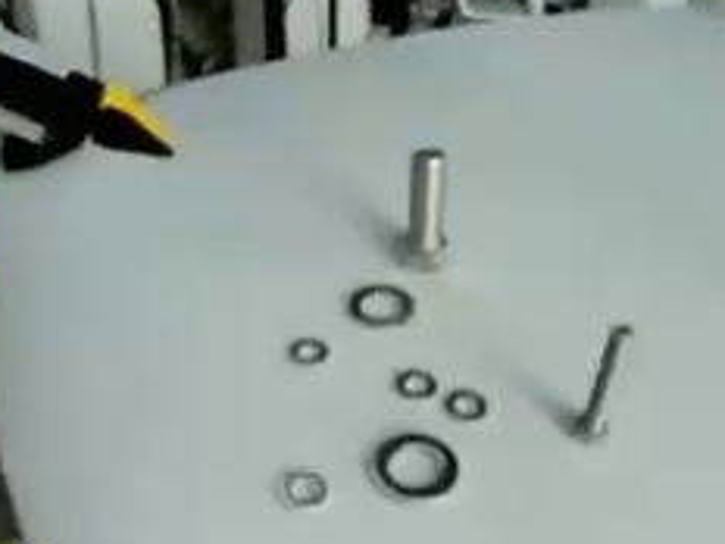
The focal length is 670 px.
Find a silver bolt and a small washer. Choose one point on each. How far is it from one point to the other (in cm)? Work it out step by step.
Silver bolt: pixel (592, 426), depth ≈ 27.0 cm
Small washer: pixel (417, 467), depth ≈ 26.0 cm
Gap across the image ≈ 7.7 cm
Depth gap = 27.0 − 26.0 = 1.0 cm
Distance = √(gap across the image² + depth gap²) = √(7.7² + 1.0²) = 7.8 cm
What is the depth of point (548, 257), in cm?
38.5
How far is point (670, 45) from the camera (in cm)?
80.3
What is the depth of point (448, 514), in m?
0.244
